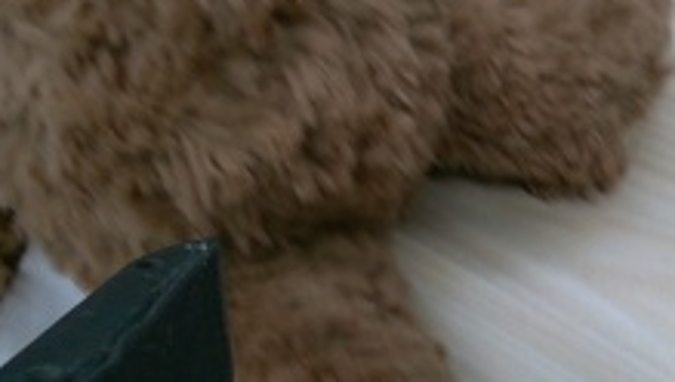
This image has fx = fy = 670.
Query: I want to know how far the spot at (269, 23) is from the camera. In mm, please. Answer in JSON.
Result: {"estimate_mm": 166}
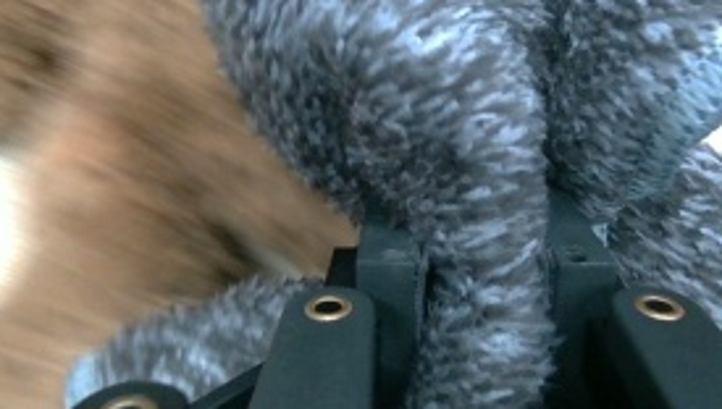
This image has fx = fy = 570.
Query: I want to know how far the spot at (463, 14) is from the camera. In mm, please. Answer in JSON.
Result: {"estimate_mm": 74}
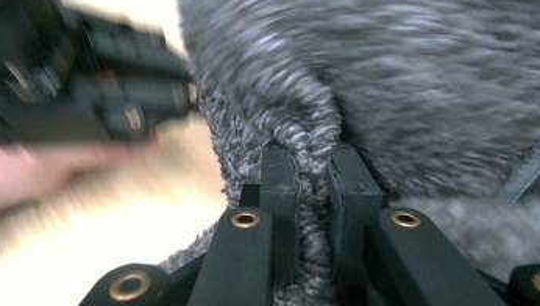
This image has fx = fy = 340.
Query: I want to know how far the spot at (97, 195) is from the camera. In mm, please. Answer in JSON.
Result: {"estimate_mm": 225}
